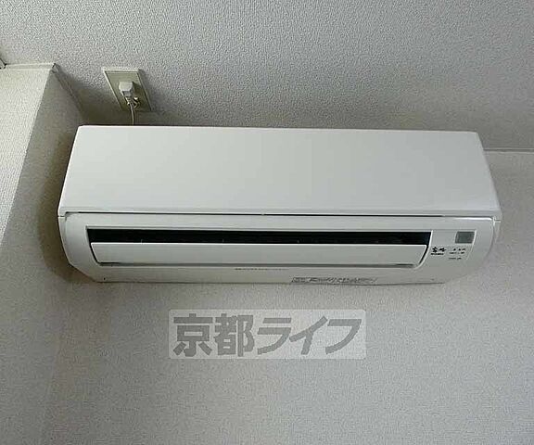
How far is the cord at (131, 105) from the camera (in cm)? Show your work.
Endpoints: (120, 81), (135, 124)
Real size ≈ 9.8 cm
Size in the image = √((135 - 120)² + (124 - 81)²) = 46 px
Focal length ≈ 320 px
Distance from the camera = focal length × real size / size in the image = 320 × 9.8 / 46 = 68.2 cm
